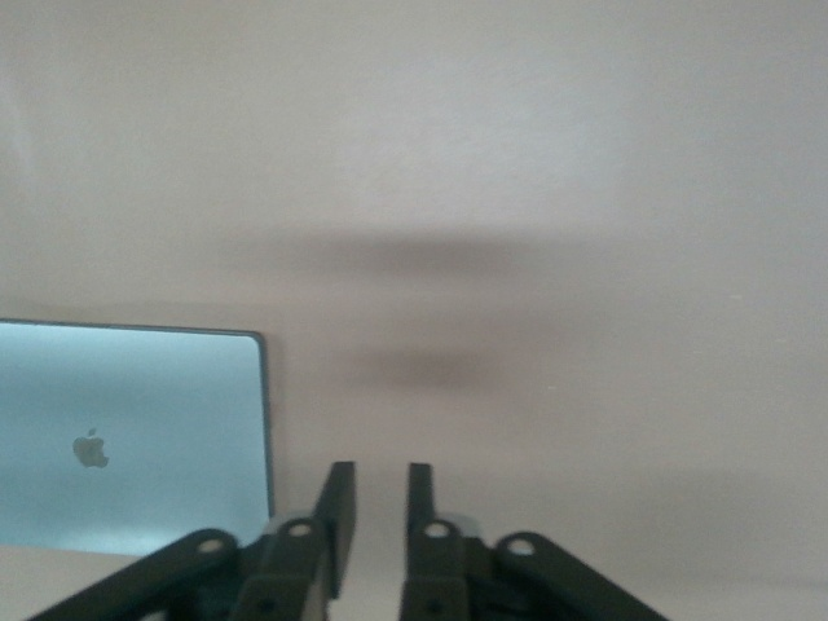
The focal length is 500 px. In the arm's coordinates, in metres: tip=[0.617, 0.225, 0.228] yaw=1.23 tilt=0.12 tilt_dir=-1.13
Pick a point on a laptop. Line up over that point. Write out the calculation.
Laptop: at (136, 426)
Going straight down, the gripper lands at: (426, 330)
Error right in the picture ≈ -0.239 m
Error up in the picture ≈ -0.082 m
Picture right, in the arm's axes = (cos(yaw), sin(yaw)) = (cos(1.23), sin(1.23)) = (0.334, 0.942)
Picture up, in the arm's axes = (-sin(yaw), cos(yaw)) = (-0.942, 0.334)
Move = error right * picture right + error up * picture up = -0.239 * (0.334, 0.942) + (-0.082) * (-0.942, 0.334) = (-0.003, -0.253) m
Goal = tip + move = (0.617, 0.225) + (-0.003, -0.253) = (0.614, -0.028) m
Length of the move = sqrt((-0.003)^2 + (-0.253)^2) = 0.253 m
Lined up before the move (within 0.02 m)? 0.253 >= 0.02, so no
